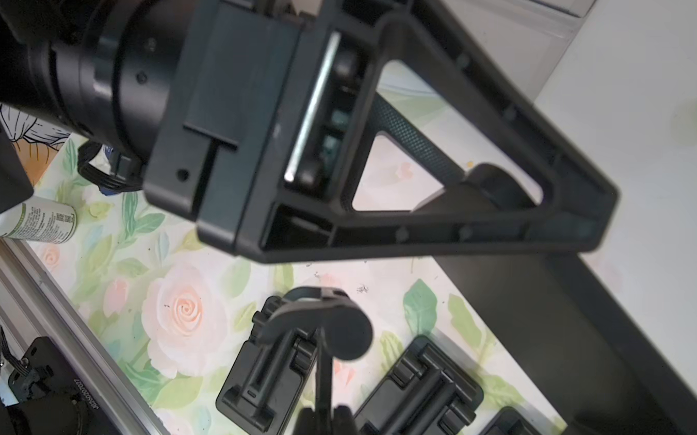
How far would I have to move to get from the point at column 212, row 341 to the point at column 683, row 194 in a straight line?
A: 44.4 centimetres
B: 23.2 centimetres
Answer: A
Is the point at column 680, row 105 farther from the camera than the point at column 33, row 295, or is it the other way around?
A: the point at column 680, row 105
B: the point at column 33, row 295
Answer: B
which of the point at column 355, row 79 and the point at column 212, row 341 does the camera see from farther away
A: the point at column 212, row 341
B: the point at column 355, row 79
Answer: A
Tell me: the point at column 484, row 105 or the point at column 683, row 194, which is nearer the camera?
A: the point at column 484, row 105
B: the point at column 683, row 194
Answer: A
What depth does the camera see the point at column 129, row 383 at?
A: 9.3 centimetres
B: 18.3 centimetres
C: 36.1 centimetres
Answer: C
